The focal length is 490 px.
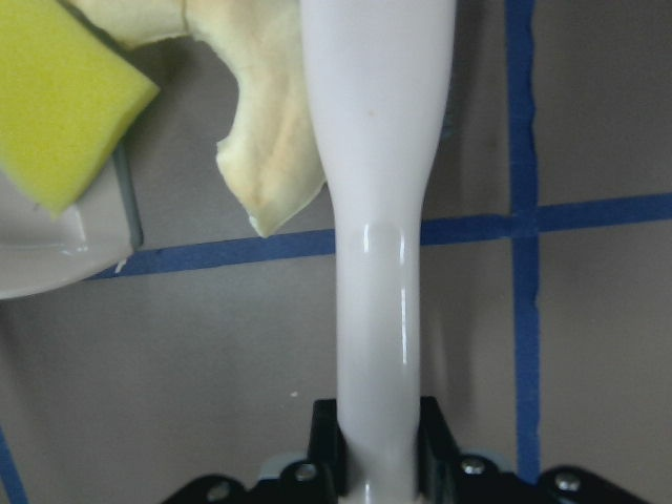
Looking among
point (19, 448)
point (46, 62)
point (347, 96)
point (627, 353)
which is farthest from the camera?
point (19, 448)

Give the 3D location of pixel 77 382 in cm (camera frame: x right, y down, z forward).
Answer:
(-11.4, 5.6, 21.2)

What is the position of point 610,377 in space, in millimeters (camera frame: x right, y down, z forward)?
(109, 49, 194)

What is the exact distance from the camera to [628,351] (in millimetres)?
190

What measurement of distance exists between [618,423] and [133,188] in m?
0.216

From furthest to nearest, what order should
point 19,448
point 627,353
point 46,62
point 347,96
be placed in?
point 19,448 → point 627,353 → point 46,62 → point 347,96

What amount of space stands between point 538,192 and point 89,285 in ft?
0.583

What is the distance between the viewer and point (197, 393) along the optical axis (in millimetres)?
209

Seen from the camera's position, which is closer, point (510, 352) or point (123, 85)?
point (123, 85)

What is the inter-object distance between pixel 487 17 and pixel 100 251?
16.1 centimetres

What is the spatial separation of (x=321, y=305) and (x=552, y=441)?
0.373 feet

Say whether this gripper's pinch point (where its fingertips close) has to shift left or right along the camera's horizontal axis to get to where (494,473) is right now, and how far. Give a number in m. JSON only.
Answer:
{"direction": "right", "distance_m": 0.024}

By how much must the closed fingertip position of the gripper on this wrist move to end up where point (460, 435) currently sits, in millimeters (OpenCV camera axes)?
(40, 19, 46)

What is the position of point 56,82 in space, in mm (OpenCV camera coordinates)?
(-95, -58, 165)

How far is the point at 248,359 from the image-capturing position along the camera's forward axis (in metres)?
0.203

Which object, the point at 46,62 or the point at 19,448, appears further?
the point at 19,448

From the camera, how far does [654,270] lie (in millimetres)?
180

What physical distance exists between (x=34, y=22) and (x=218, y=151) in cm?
7.3

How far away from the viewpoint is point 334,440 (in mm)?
132

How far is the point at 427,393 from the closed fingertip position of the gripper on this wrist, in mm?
48

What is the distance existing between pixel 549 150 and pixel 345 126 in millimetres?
85

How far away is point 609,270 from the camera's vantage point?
0.181 meters

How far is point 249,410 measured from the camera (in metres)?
0.210

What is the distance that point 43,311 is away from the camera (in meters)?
0.203

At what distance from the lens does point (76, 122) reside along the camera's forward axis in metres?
0.169

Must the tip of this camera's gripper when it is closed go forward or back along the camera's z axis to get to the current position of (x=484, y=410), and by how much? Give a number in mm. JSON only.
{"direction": "forward", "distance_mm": 42}
